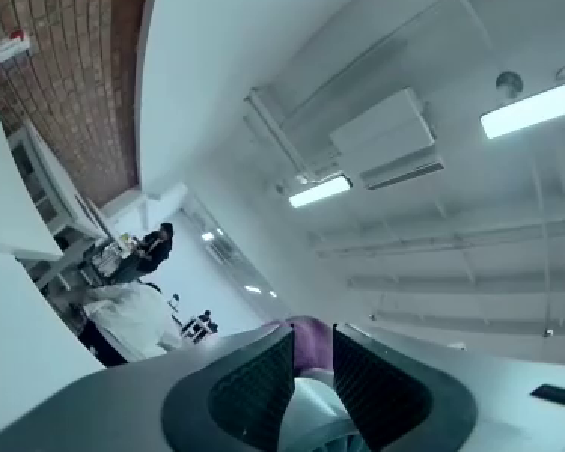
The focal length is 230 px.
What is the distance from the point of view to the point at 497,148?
1.55 metres

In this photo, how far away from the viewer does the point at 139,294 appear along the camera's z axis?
146.2 cm

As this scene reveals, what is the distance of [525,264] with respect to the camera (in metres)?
1.99

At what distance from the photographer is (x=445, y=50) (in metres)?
1.29

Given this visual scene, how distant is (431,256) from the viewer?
9.748 feet

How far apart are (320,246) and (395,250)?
5.055ft

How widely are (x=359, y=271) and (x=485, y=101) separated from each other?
3643mm

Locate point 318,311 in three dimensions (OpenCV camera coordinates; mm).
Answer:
(716, 1762, 4521)

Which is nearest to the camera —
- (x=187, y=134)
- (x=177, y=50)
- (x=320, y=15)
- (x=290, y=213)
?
(x=177, y=50)

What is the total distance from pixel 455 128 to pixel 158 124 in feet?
8.87

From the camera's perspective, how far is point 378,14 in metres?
1.32

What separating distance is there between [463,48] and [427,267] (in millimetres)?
3015

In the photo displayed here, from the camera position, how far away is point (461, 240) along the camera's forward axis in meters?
2.34

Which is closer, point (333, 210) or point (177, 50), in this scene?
point (177, 50)

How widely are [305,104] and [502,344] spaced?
5.05 metres

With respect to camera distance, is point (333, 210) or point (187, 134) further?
point (333, 210)

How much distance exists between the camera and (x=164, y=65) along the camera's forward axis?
1143mm

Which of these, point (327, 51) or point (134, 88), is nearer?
point (134, 88)

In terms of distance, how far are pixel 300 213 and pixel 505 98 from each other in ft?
11.32

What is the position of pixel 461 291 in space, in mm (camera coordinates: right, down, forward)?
(2667, 1029, 2774)

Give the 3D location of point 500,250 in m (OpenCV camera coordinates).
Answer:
(2.766, 0.351, 2.157)

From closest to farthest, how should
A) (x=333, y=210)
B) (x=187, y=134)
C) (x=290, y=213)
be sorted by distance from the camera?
(x=187, y=134), (x=333, y=210), (x=290, y=213)

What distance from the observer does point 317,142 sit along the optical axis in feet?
9.19
